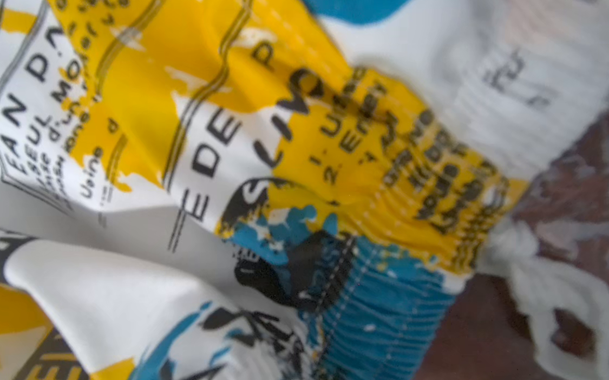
From the viewpoint of this photo, the surface at 156,55 is 78 mm away.
The camera sees the surface at 441,331 at a depth of 103 mm.
The camera's distance to the surface at 533,259 comes out to 95 mm.
The range from the camera to the surface at 608,314 is 95 mm.
A straight line from the surface at 117,100 to the surface at 233,199 would be 33 mm long.
The distance from the camera to the surface at 70,18 is 81 mm.
